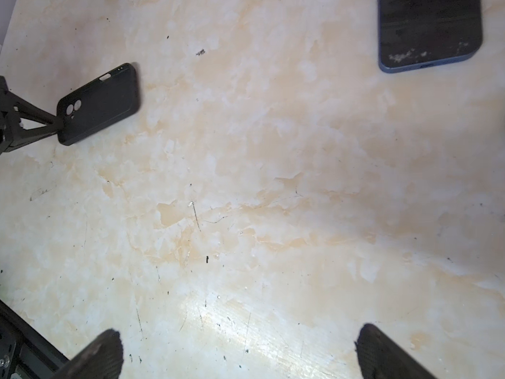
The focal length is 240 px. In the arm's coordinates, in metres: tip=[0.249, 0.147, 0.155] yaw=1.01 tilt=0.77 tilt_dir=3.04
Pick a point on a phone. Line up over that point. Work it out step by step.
Phone: pixel (430, 26)
Where the gripper would land: (298, 290)
Gap right in the picture ≈ 0.125 m
Gap up in the picture ≈ 0.204 m
Picture right, in the arm's axes = (cos(yaw), sin(yaw)) = (cos(1.01), sin(1.01)) = (0.532, 0.847)
Picture up, in the arm's axes = (-sin(yaw), cos(yaw)) = (-0.847, 0.532)
Move = gap right × picture right + gap up × picture up = 0.125 × (0.532, 0.847) + 0.204 × (-0.847, 0.532) = (-0.106, 0.214) m
Goal = tip + move = (0.249, 0.147) + (-0.106, 0.214) = (0.143, 0.361) m
Length of the move = √((-0.106)² + 0.214²) = 0.239 m
Lined up before the move (within 0.02 m)? 0.239 ≥ 0.02, so no
